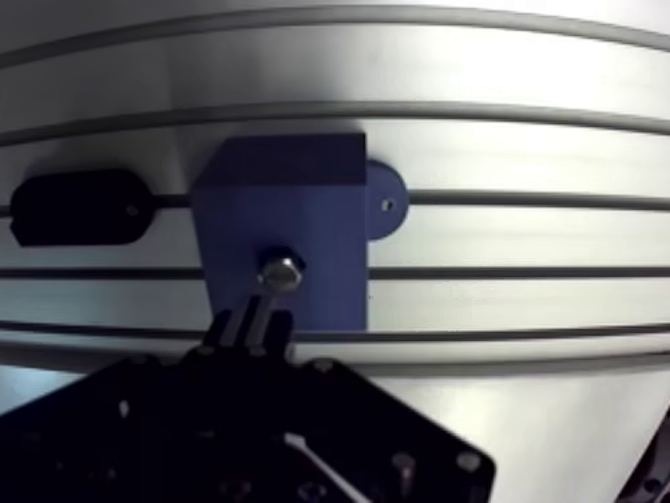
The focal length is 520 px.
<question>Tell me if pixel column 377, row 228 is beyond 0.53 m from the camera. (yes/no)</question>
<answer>no</answer>
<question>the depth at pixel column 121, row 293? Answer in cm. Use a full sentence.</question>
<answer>Measured from the camera, pixel column 121, row 293 is 32.5 cm away.</answer>
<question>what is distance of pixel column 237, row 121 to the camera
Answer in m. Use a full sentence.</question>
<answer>The camera is separated from pixel column 237, row 121 by 0.265 m.</answer>
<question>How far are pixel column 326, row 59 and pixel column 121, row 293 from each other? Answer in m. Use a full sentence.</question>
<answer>The distance separating pixel column 326, row 59 and pixel column 121, row 293 is roughly 0.204 m.</answer>
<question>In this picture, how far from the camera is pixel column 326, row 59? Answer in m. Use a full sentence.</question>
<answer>The depth of pixel column 326, row 59 is 0.244 m.</answer>
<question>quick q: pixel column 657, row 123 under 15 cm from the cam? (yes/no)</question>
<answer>no</answer>
